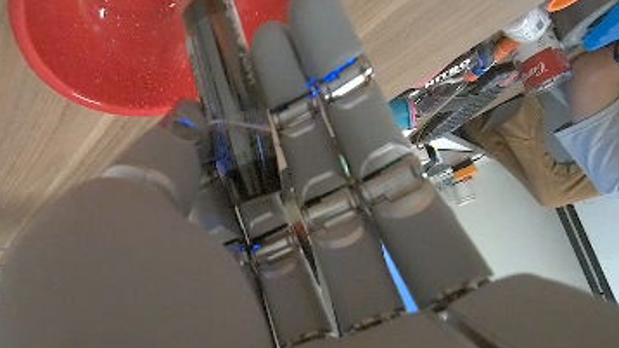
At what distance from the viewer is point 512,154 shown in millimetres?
1672

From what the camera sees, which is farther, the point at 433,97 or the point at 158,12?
the point at 433,97

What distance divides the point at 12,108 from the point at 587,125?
3.978 ft

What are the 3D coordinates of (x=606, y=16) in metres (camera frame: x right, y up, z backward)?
(0.453, 0.217, -0.802)

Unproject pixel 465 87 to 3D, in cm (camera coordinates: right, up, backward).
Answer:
(30.7, 15.4, -94.8)

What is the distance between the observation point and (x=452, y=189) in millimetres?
2133

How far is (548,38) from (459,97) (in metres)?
0.177

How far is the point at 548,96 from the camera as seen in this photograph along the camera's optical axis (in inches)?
61.88

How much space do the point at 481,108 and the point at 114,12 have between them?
3.412 ft

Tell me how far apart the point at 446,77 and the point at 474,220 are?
1472 mm

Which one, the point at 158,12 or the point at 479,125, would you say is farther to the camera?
the point at 479,125

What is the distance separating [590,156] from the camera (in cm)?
113.4

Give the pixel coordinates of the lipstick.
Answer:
(216, 58)

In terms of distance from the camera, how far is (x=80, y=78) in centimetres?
22.2

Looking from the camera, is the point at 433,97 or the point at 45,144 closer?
the point at 45,144

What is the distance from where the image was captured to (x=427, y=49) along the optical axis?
47.9 cm

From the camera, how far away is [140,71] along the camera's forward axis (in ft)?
0.851

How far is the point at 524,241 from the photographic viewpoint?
196.9cm
